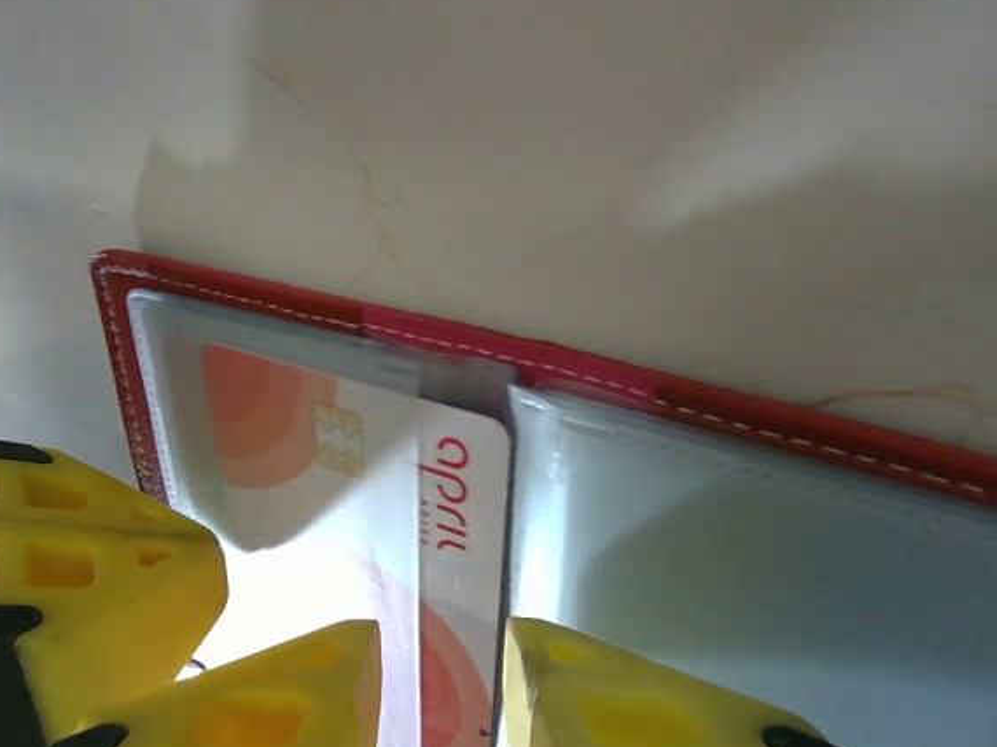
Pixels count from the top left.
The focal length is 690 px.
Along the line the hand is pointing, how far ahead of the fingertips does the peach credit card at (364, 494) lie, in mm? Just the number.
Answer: 24
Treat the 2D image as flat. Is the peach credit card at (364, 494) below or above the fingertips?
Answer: above
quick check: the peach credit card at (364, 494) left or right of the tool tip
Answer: left
